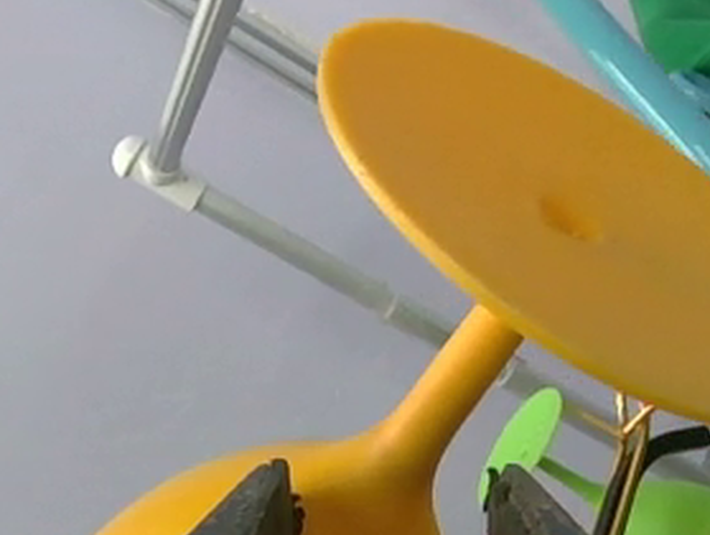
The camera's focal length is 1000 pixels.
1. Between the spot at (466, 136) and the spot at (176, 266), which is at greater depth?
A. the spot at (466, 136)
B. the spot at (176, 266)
B. the spot at (176, 266)
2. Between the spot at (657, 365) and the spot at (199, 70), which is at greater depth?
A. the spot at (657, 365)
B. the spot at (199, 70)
B. the spot at (199, 70)
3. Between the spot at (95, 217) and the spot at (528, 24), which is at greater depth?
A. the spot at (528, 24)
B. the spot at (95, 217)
B. the spot at (95, 217)
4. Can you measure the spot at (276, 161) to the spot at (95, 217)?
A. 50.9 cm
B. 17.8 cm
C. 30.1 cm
B. 17.8 cm
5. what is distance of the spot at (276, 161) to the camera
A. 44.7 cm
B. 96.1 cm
B. 96.1 cm
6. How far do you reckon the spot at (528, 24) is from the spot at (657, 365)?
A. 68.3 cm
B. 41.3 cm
A. 68.3 cm
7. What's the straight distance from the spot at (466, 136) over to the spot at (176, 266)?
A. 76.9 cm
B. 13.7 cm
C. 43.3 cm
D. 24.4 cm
A. 76.9 cm
